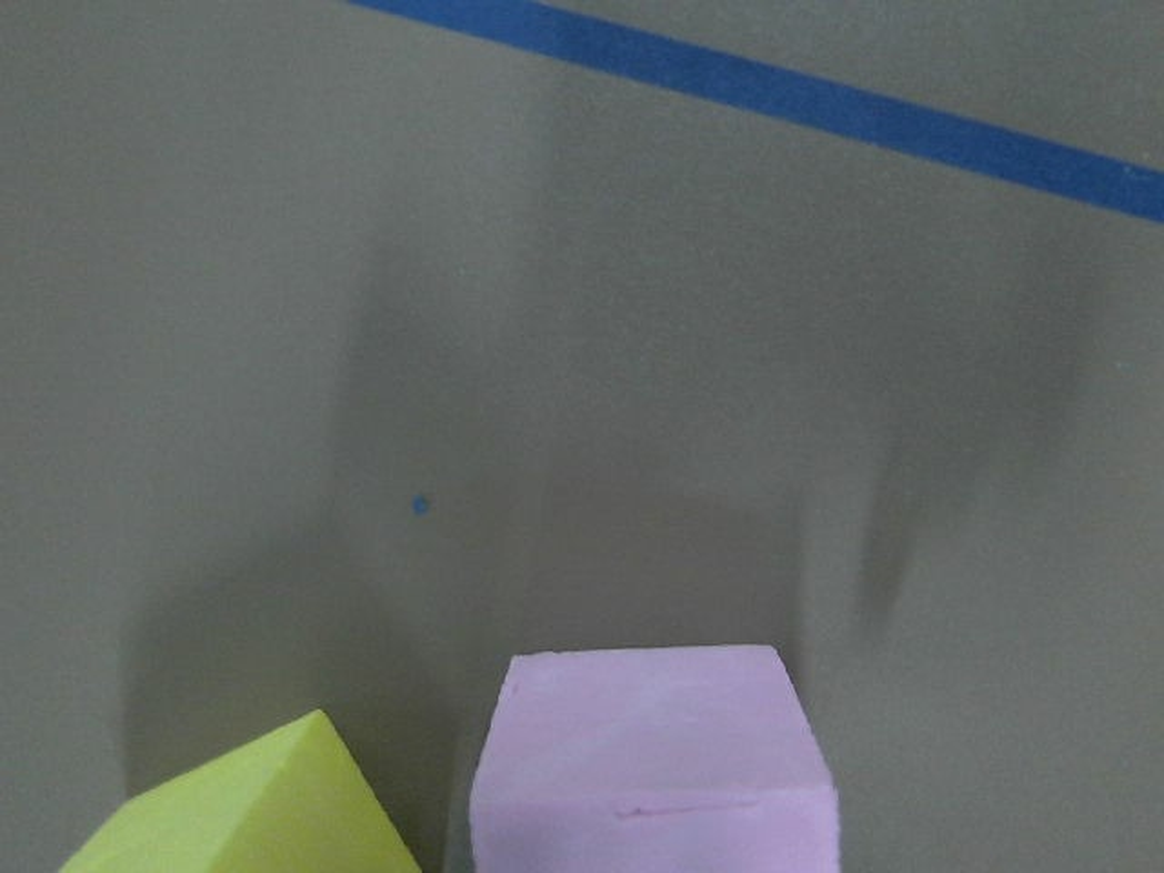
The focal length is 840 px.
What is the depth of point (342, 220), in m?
0.191
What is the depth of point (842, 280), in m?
0.188
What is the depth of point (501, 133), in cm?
18.6
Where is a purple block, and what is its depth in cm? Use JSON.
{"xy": [632, 759], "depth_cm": 15.1}
